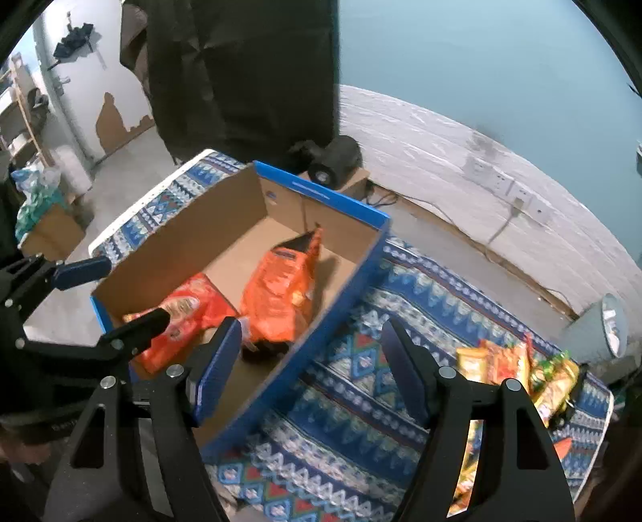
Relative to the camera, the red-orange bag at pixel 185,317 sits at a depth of 27.0 centimetres.
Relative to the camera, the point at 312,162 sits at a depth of 79.4 centimetres.
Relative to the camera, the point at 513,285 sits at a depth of 69.7 centimetres.
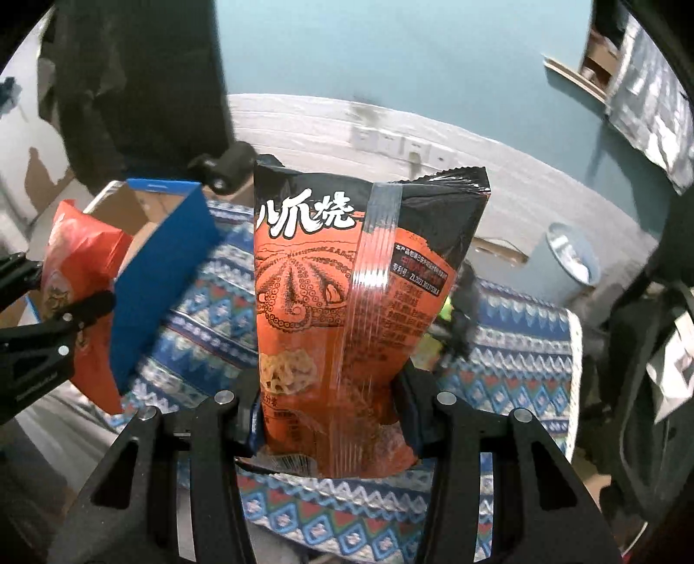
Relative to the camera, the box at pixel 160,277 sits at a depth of 30.2 centimetres.
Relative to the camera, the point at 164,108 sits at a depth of 56.6 centimetres.
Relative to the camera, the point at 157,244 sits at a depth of 28.1 centimetres.
